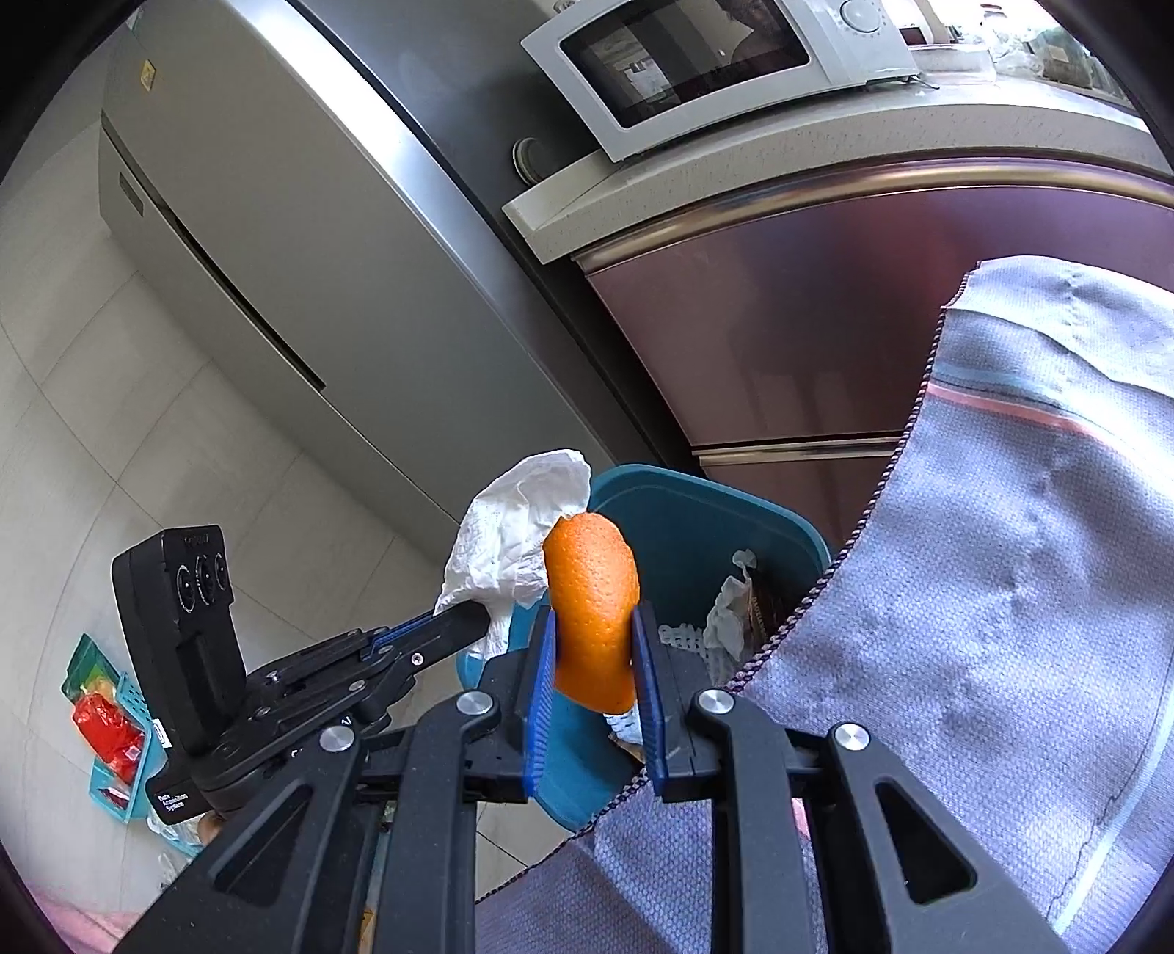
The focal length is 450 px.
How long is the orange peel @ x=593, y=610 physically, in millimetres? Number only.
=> 61
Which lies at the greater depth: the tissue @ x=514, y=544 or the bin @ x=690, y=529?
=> bin
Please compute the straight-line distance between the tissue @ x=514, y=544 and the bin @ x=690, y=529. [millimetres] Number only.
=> 144
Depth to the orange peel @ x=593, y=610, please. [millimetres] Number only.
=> 120
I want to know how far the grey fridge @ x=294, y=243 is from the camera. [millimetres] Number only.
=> 421
